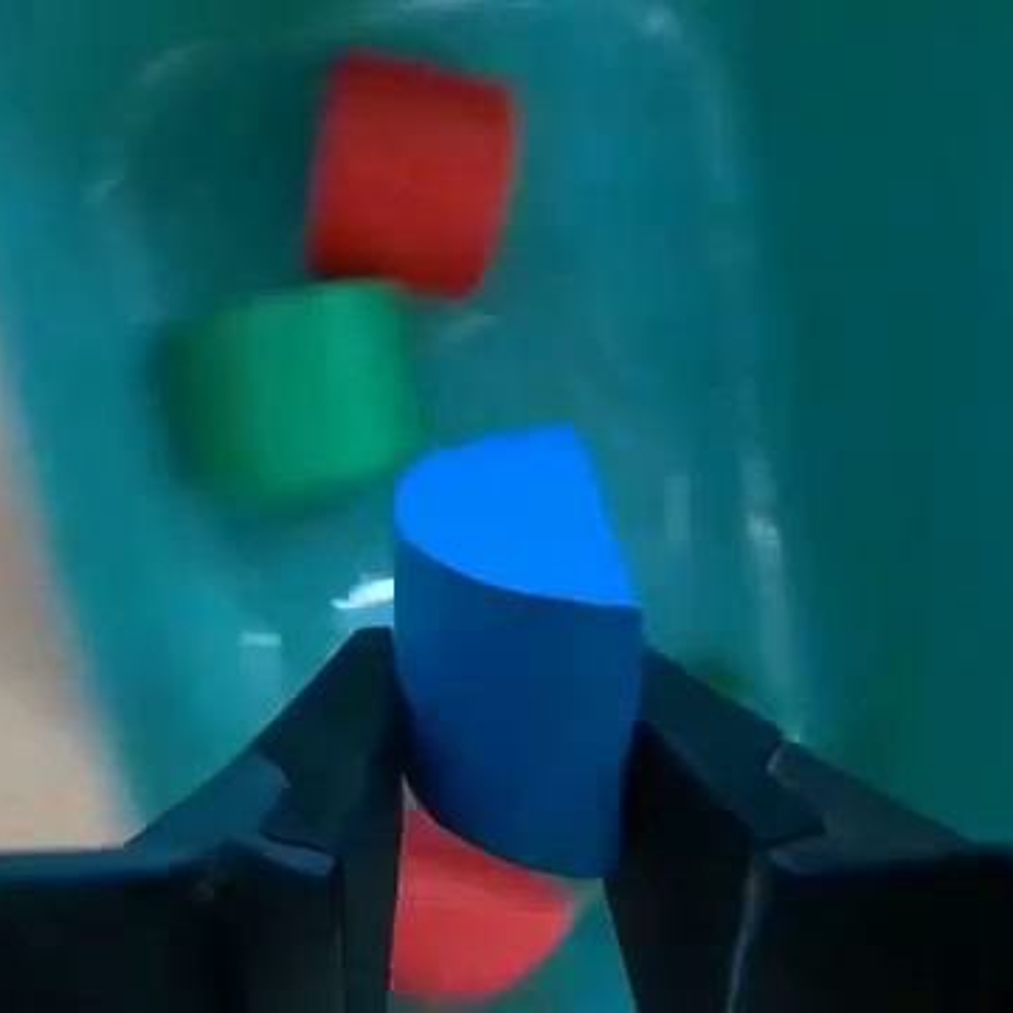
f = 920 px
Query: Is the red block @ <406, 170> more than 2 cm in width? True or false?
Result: True.
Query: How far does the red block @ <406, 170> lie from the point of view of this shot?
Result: 14.9 cm.
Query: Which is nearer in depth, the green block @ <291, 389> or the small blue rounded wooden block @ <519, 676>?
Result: The small blue rounded wooden block.
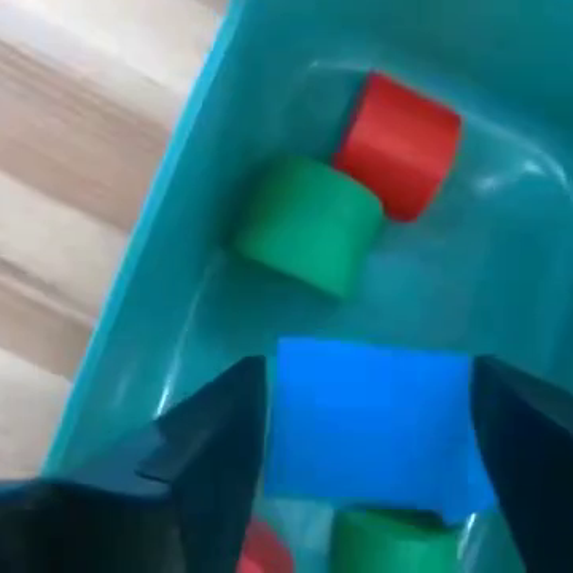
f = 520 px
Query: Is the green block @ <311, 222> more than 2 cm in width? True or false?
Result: True.
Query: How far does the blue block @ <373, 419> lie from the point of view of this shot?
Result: 10.5 cm.
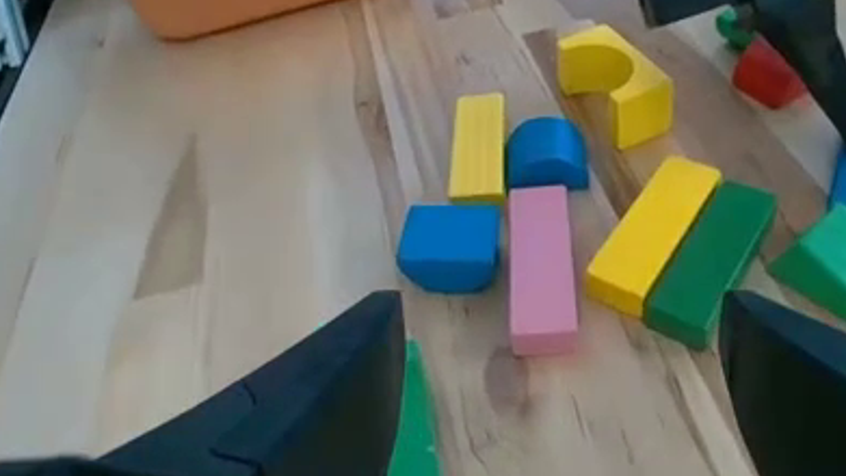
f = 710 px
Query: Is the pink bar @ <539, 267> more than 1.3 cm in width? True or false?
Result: True.
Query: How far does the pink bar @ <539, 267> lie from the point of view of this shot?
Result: 27.3 cm.
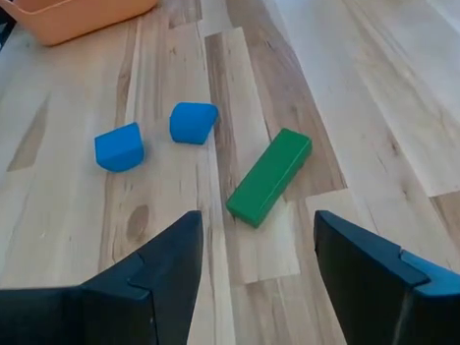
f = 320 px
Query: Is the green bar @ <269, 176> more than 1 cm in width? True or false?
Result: True.
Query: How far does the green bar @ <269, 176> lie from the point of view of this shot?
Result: 22.0 cm.
